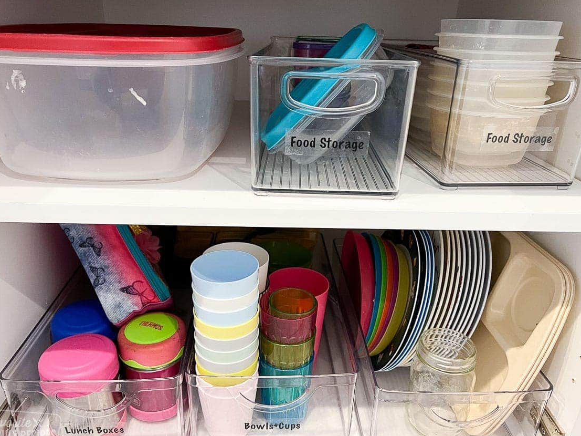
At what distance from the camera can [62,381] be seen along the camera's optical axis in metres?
0.63

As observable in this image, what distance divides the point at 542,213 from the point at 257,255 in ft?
1.31

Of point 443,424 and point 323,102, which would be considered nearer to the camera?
point 323,102

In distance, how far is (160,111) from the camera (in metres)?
0.55

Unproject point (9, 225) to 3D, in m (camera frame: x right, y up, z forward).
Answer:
(-0.39, -0.01, 0.66)

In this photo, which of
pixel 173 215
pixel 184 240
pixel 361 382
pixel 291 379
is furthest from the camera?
pixel 184 240

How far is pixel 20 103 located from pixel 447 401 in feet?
2.15

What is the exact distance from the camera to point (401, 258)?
0.84 metres

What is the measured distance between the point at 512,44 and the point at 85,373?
686 mm

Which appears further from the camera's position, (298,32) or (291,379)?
(298,32)

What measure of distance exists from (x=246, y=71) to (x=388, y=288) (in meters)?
0.55

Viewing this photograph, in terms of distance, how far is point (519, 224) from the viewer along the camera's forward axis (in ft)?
1.82

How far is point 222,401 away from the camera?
0.65m

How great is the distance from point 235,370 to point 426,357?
0.27m

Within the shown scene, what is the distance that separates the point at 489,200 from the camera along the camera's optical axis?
0.58 metres

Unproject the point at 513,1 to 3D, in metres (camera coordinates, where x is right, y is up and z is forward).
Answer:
(0.37, 0.36, 0.80)

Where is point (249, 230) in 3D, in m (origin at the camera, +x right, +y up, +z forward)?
(-0.08, -0.03, 1.00)

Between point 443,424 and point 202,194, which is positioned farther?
point 443,424

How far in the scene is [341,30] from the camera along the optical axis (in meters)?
1.01

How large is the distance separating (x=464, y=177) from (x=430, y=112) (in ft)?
0.37

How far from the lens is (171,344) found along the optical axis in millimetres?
683

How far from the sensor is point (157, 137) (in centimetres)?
56

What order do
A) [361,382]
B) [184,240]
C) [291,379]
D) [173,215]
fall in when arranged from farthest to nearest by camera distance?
[184,240], [361,382], [291,379], [173,215]
